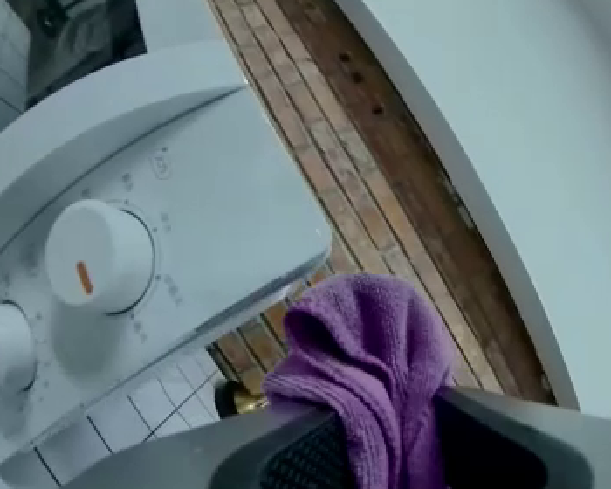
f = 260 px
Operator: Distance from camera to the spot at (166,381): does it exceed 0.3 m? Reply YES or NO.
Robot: YES
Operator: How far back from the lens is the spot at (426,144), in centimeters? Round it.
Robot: 64 cm
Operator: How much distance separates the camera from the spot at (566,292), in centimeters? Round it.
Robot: 45 cm
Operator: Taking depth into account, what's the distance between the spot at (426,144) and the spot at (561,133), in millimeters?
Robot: 447 mm
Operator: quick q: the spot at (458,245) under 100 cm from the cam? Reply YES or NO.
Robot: YES
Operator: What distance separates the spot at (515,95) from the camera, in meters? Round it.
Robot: 0.53 m
